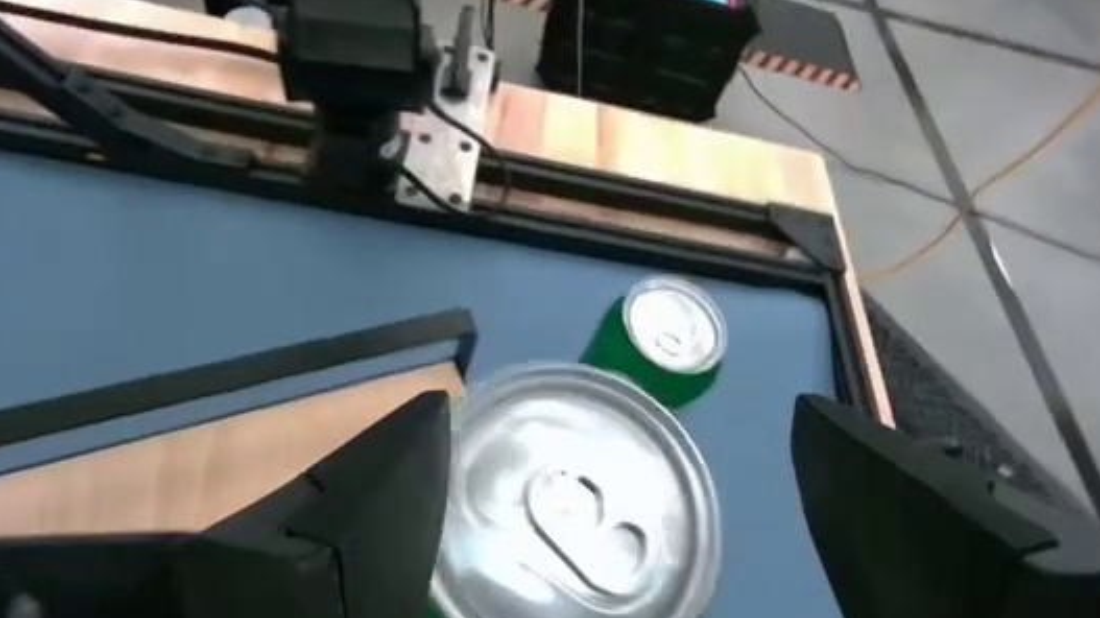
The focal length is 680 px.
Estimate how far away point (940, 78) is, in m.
2.62
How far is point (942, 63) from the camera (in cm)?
268.7
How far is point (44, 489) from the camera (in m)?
0.20
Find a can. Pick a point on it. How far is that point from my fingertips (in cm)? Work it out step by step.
Where the fingertips would meet: at (633, 422), depth ≈ 10.9 cm
Can: at (660, 337), depth ≈ 32.7 cm
Ahead = object depth − fingertip depth = 32.7 − 10.9 = 21.8 cm
Right of the fingertips ≈ 3.4 cm
Down from the fingertips ≈ -0.4 cm
Total distance = √(ahead² + right² + down²) = √(21.8² + 3.4² + (-0.4)²) = 22.1 cm
